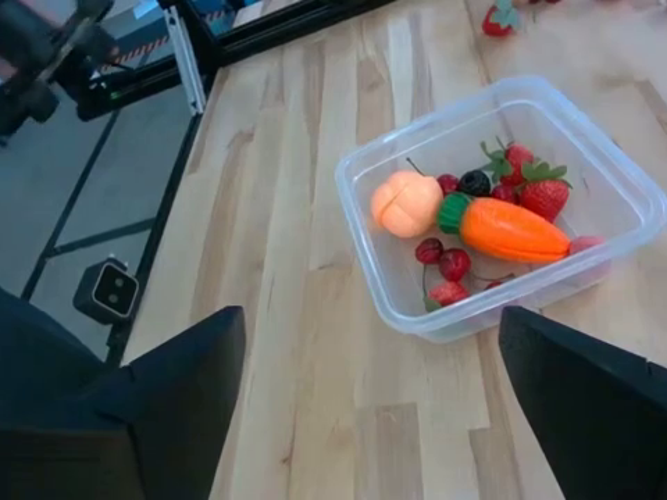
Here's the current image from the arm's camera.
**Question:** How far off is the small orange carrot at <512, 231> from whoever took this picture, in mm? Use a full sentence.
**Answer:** Seen from the camera, the small orange carrot at <512, 231> lies at a depth of 295mm.

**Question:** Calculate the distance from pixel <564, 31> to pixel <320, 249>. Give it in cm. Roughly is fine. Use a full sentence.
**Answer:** A string stretched from pixel <564, 31> to pixel <320, 249> would measure 33cm.

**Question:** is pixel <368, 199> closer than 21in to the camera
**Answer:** yes

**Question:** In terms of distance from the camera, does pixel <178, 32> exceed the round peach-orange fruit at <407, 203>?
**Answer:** yes

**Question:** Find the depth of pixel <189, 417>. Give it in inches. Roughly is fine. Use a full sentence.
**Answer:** Measured from the camera, pixel <189, 417> is 3in away.

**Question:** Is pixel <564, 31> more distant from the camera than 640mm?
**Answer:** no

